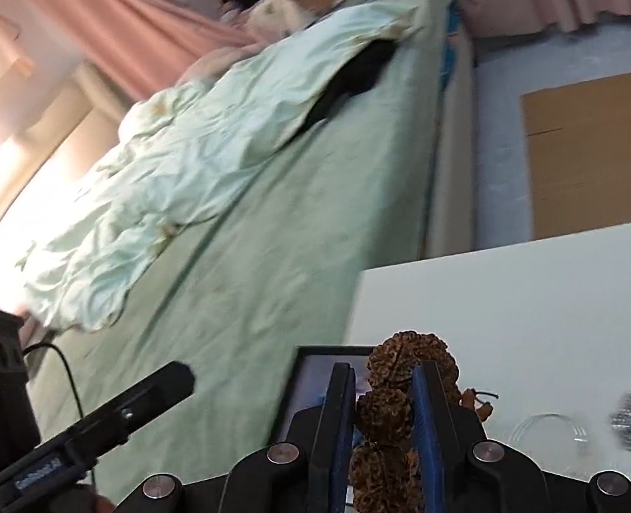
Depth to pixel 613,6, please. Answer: 1010 mm
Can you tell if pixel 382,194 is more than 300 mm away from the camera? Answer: Yes
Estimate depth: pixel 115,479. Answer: 478 mm
